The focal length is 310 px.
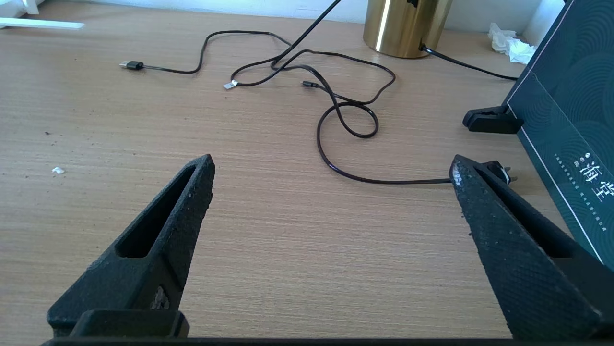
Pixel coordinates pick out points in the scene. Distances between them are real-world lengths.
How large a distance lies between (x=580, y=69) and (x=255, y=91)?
0.351 metres

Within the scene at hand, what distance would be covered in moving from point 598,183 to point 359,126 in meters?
0.230

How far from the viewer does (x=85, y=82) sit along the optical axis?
400mm

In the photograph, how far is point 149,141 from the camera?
13.27 inches

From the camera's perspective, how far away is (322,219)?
0.286 m

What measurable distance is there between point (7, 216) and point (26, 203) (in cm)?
1.6

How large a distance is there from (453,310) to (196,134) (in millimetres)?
303

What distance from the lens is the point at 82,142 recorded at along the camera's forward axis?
1.084 feet

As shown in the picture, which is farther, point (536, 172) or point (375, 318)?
point (536, 172)

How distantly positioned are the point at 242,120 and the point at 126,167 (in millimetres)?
134

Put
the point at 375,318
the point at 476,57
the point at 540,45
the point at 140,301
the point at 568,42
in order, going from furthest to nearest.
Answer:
the point at 476,57 > the point at 540,45 > the point at 568,42 > the point at 375,318 > the point at 140,301

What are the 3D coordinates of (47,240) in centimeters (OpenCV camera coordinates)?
(-21.8, 5.6, 25.5)

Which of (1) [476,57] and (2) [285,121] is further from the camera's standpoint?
(1) [476,57]

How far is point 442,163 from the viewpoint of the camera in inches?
13.52

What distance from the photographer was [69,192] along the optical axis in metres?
0.288

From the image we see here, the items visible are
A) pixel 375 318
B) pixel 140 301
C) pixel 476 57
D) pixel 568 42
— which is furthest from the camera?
pixel 476 57

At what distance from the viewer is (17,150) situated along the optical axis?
1.046ft

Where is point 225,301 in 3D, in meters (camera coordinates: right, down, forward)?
(-0.063, 0.096, 0.233)

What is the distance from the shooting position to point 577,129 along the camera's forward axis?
29.5cm

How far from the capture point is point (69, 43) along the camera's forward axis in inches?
18.06

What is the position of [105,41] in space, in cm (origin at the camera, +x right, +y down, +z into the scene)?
(-31.1, -20.4, 46.8)

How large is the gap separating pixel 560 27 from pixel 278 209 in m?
0.353

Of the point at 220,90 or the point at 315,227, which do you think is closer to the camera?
the point at 315,227
